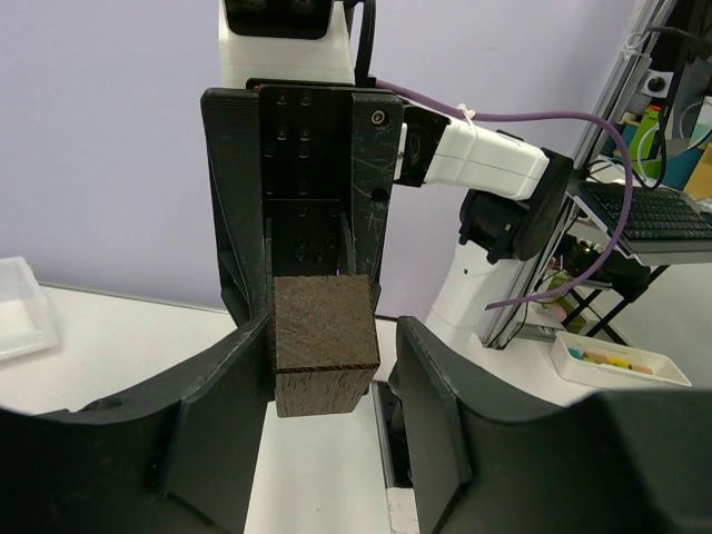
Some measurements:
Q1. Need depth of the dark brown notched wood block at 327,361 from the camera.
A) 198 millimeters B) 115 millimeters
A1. B

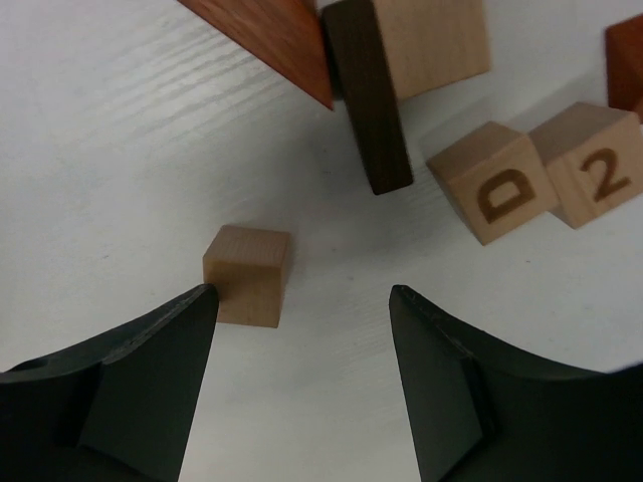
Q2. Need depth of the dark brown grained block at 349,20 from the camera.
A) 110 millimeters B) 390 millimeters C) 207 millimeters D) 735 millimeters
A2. A

